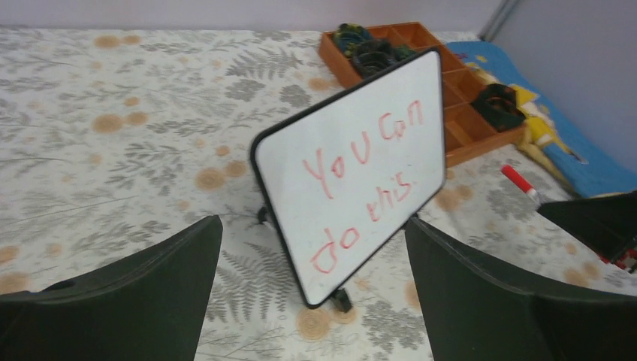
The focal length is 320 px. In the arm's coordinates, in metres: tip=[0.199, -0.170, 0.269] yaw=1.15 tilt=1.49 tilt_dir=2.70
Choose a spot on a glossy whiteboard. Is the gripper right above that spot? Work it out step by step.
Glossy whiteboard: pixel (348, 161)
Spot straight below the gripper: (276, 333)
Error right in the image ~ 0.054 m
Error up in the image ~ 0.142 m
Image right, in the arm's axes = (cos(yaw), sin(yaw)) = (cos(1.15), sin(1.15)) = (0.408, 0.913)
Image up, in the arm's axes = (-sin(yaw), cos(yaw)) = (-0.913, 0.408)
Move = error right * image right + error up * image up = 0.054 * (0.408, 0.913) + 0.142 * (-0.913, 0.408) = (-0.108, 0.107) m
Goal = tip + move = (0.199, -0.170) + (-0.108, 0.107) = (0.091, -0.063) m
Distance to move = sqrt((-0.108)**2 + 0.107**2) = 0.152 m
Lined up (within 0.02 m)? 0.152 >= 0.02, so no
